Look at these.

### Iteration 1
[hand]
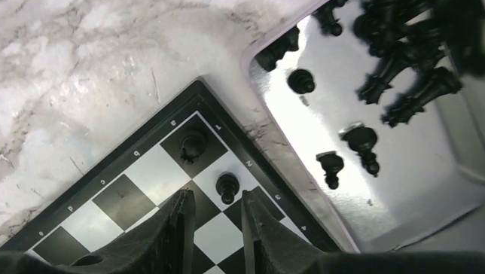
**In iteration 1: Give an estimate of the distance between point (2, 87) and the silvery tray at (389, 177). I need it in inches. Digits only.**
10.7

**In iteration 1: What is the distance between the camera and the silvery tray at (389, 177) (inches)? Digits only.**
9.4


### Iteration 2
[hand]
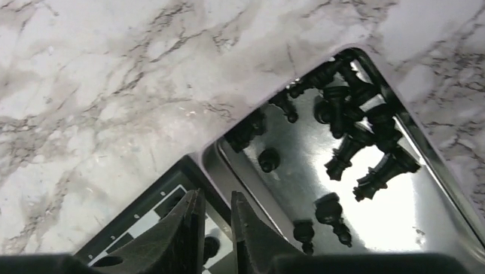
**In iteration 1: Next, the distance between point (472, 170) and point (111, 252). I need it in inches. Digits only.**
10.0

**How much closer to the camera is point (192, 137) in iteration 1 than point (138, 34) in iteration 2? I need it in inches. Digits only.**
1.4


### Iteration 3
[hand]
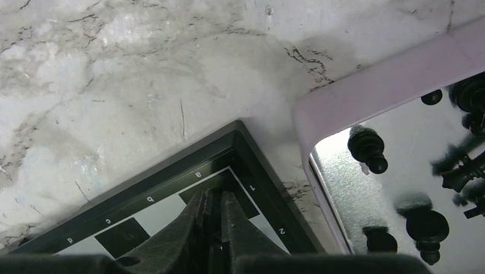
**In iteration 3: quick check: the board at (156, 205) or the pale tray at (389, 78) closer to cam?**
pale tray

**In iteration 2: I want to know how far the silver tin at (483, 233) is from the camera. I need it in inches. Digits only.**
8.8

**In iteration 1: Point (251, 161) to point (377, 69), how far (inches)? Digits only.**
4.0

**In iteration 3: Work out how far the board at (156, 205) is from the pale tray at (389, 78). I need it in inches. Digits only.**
5.0

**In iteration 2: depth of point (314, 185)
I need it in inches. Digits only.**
9.5

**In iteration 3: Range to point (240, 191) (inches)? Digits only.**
6.6

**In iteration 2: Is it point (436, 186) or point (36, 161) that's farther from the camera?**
point (36, 161)

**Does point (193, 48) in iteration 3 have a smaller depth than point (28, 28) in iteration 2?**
Yep

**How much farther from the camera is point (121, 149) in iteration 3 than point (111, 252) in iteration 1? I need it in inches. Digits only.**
4.1

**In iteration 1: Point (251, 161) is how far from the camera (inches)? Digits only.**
8.4

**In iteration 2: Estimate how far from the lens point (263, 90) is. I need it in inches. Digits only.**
9.2

